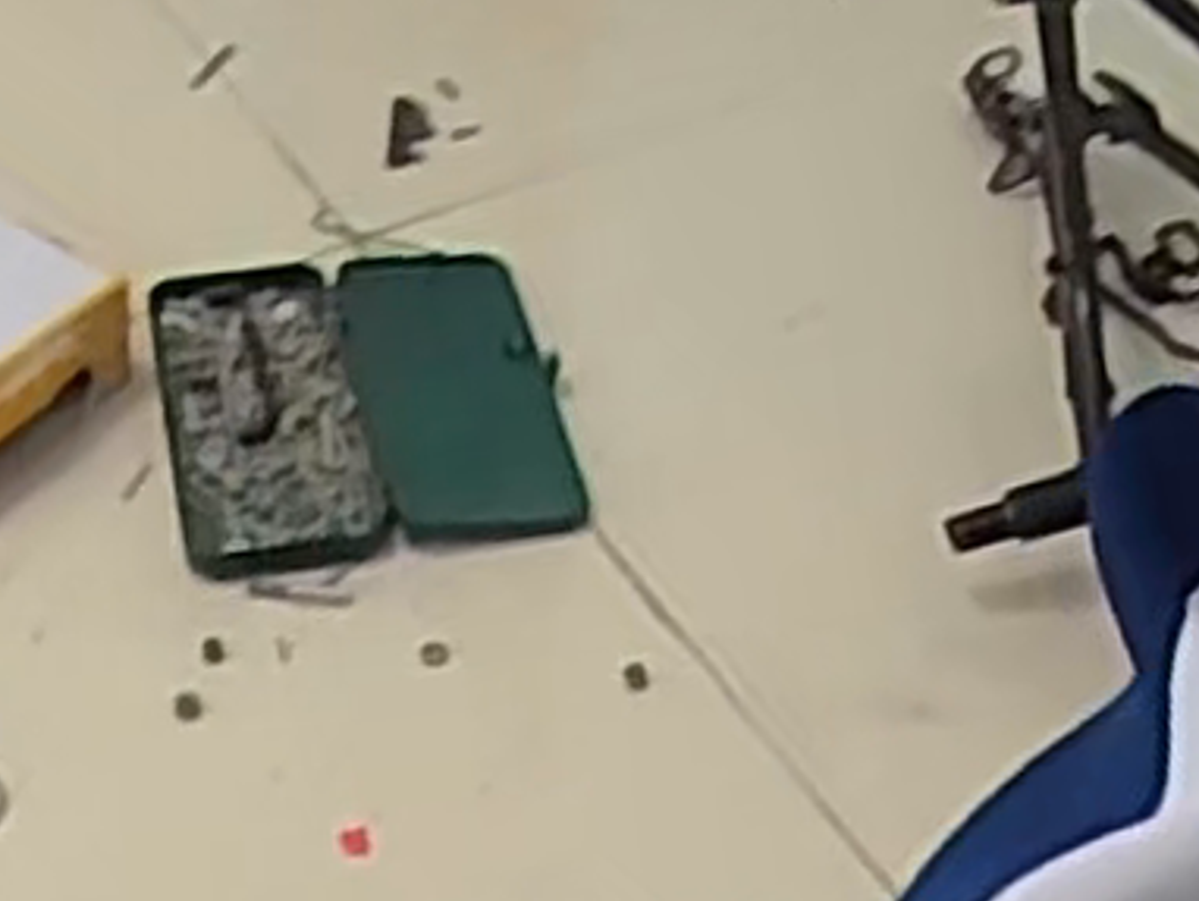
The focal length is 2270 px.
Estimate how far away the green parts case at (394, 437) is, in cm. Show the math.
Edge pixels: (163, 423), (559, 364)
Real size ≈ 25.0 cm
Size in the image = √((559 − 163)² + (423 − 364)²) = 400 px
Depth = focal length × real size ÷ size in the image = 2270 × 25.0 ÷ 400 = 141.9 cm
